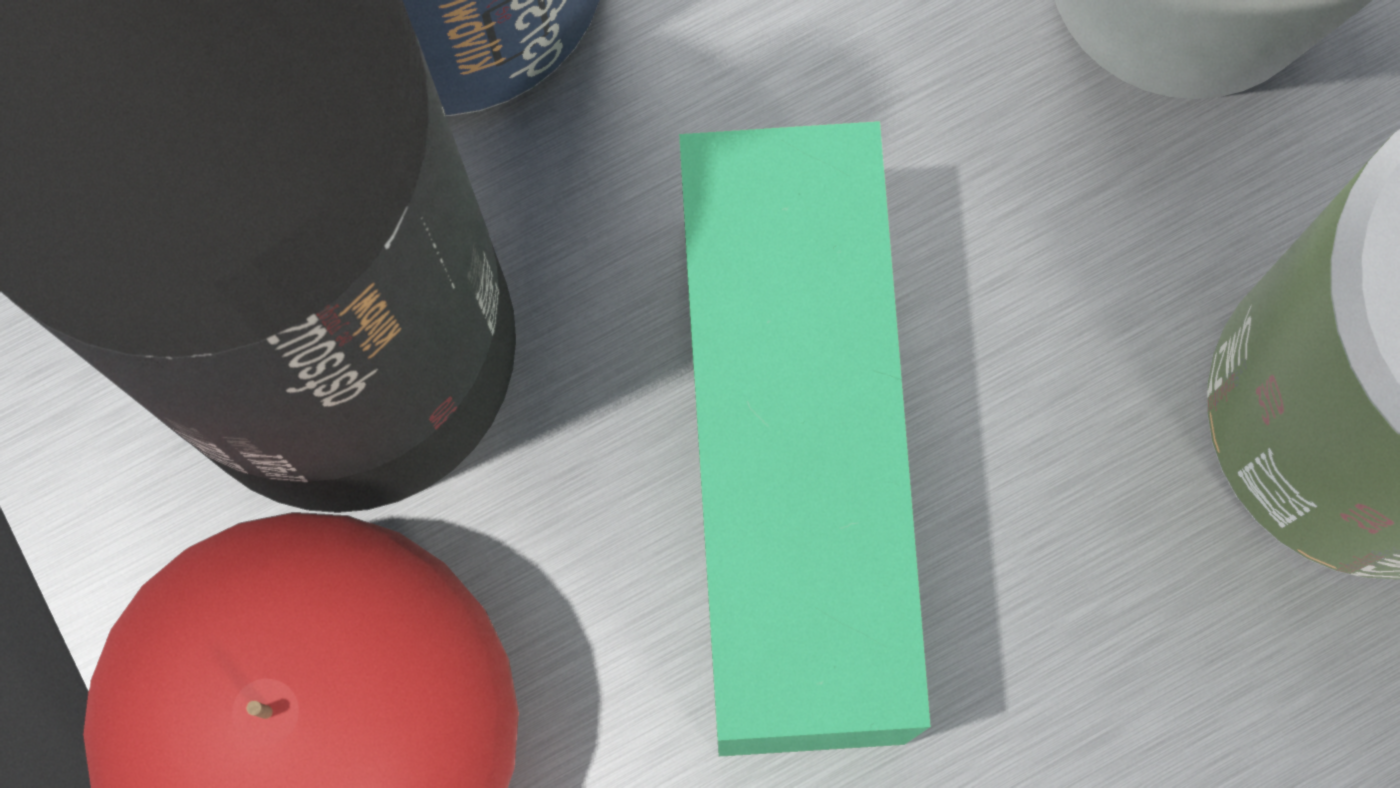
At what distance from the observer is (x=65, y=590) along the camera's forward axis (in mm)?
483

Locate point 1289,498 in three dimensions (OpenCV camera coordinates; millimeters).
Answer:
(118, 21, 450)

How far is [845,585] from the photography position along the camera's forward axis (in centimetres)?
42.1

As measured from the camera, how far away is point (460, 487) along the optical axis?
487 mm

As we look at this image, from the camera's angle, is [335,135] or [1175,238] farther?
[1175,238]

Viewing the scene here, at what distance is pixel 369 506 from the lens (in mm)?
483

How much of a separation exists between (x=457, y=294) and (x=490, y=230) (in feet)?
0.32

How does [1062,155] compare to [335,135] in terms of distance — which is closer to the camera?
[335,135]

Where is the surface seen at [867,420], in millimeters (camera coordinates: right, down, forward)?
(32, 5, 428)

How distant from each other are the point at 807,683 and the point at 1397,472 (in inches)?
4.40

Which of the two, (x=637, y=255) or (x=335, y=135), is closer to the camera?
(x=335, y=135)

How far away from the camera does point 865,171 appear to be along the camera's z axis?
43.8 cm

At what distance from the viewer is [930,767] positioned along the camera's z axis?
0.47 meters

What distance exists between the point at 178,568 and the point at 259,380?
7.7 centimetres

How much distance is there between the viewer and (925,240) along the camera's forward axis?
497 millimetres

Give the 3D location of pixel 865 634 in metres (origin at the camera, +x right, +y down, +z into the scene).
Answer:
(0.031, 0.045, 0.419)

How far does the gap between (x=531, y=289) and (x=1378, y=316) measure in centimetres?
19.1

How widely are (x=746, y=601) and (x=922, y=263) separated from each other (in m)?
0.11

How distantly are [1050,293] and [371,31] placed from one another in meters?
0.23

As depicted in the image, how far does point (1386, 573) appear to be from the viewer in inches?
18.44

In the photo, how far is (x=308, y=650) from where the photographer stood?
0.41 m
